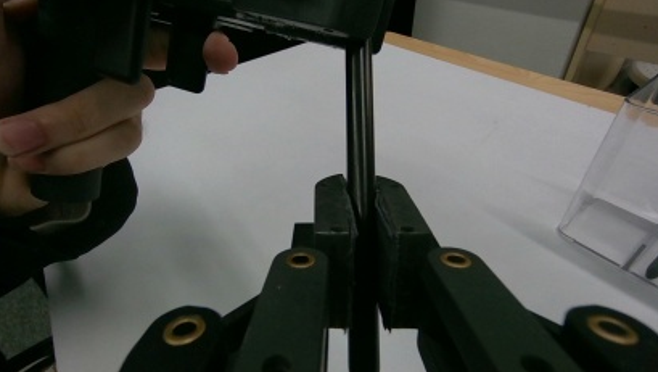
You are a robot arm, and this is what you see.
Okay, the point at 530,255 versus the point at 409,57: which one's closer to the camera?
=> The point at 530,255
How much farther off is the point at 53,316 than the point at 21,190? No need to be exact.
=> Around 6 cm
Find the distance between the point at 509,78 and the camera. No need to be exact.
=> Around 48 cm
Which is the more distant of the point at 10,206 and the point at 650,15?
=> The point at 650,15
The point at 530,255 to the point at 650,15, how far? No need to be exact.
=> Around 132 cm
